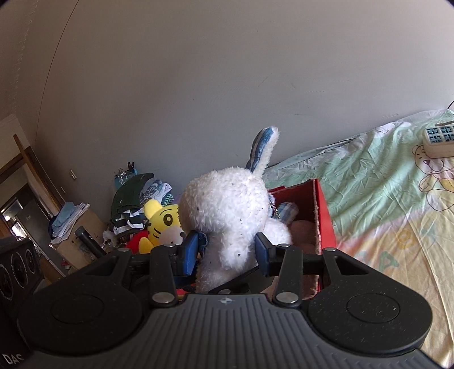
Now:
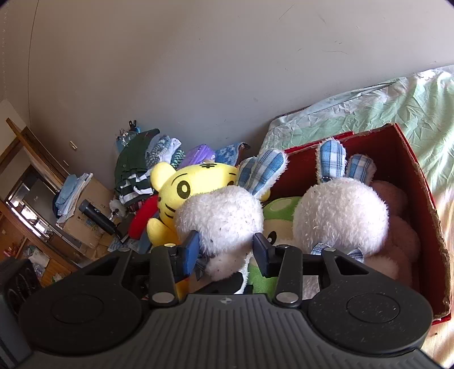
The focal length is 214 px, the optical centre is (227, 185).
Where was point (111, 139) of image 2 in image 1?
[109, 176]
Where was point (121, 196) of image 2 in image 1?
[115, 228]
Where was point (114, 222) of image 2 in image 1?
[105, 250]
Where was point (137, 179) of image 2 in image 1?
[130, 215]
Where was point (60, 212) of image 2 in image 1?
[55, 234]
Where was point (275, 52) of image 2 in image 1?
[254, 116]
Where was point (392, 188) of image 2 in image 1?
[309, 225]
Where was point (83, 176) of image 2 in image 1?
[80, 205]
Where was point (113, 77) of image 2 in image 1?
[118, 120]
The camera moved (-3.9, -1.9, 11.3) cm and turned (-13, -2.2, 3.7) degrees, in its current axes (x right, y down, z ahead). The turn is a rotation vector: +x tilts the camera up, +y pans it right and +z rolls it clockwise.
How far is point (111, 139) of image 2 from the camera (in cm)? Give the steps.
Match in image 1: (109, 176)
Lens distortion: too large to triangulate
Estimated depth ~ 109.0 cm
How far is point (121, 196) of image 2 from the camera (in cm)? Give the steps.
Match in image 1: (115, 228)
Lens distortion: too large to triangulate
Estimated depth ~ 74.6 cm
